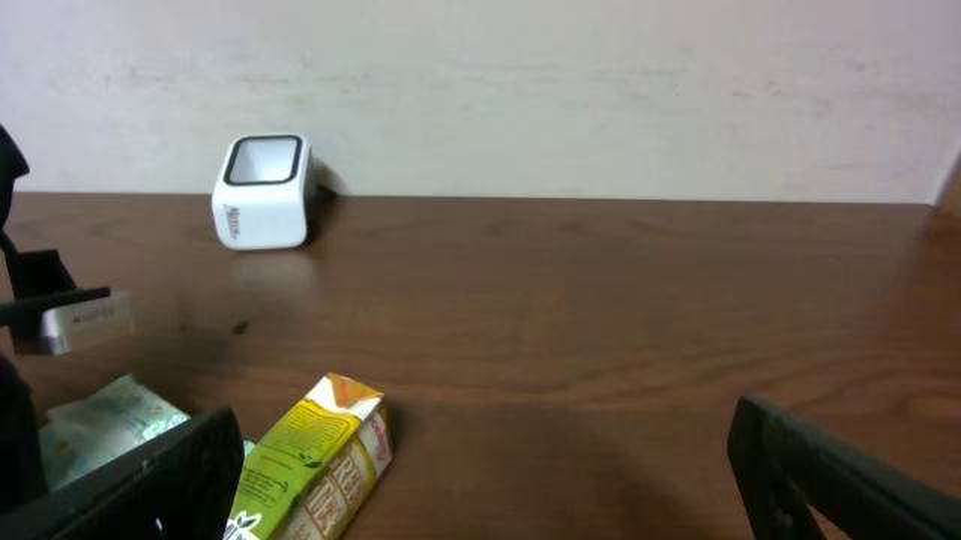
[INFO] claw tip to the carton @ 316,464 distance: 0.145 m
